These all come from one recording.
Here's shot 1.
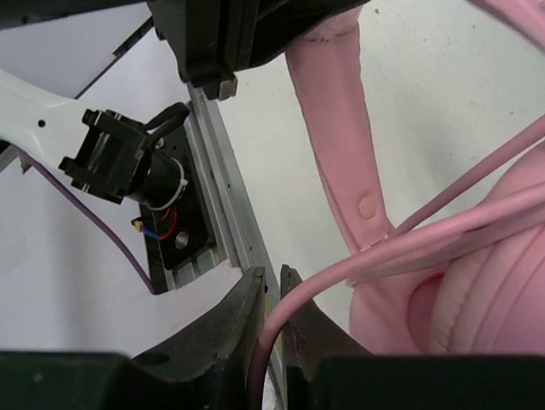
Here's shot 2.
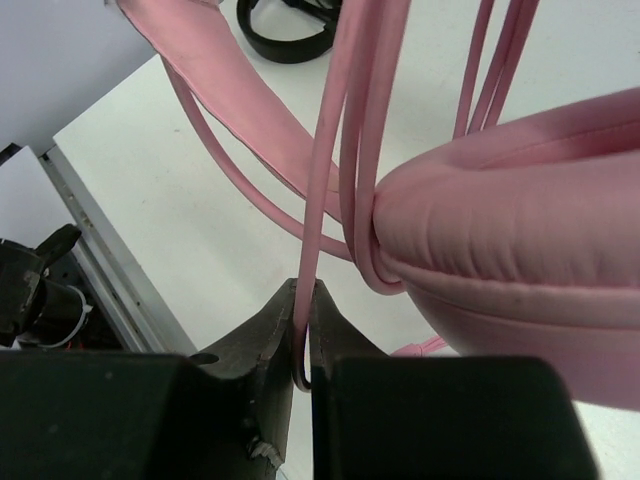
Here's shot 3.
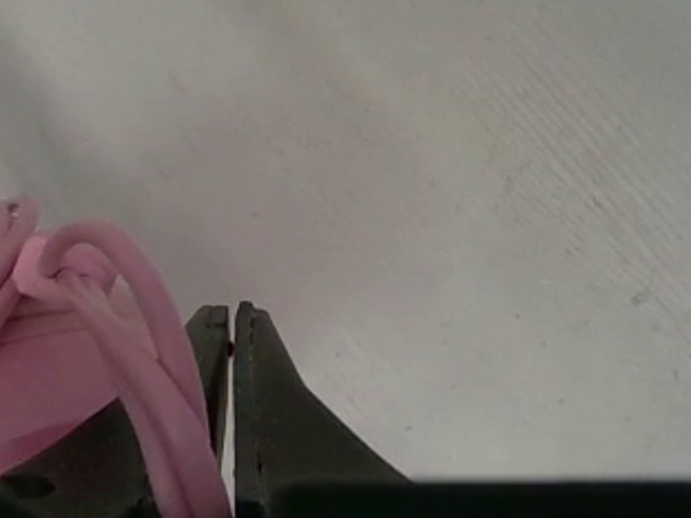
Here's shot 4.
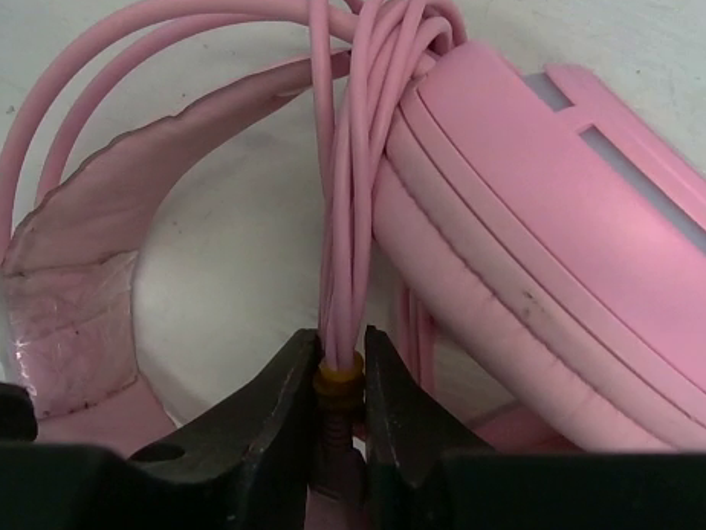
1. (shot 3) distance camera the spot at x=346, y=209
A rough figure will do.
35 cm.
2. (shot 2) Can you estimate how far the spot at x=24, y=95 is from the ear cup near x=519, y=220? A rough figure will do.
67 cm.
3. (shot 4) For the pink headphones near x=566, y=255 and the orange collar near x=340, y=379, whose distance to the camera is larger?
The orange collar.
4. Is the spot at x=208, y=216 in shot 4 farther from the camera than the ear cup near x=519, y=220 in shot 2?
Yes.
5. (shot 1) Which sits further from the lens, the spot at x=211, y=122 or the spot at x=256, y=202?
The spot at x=211, y=122.
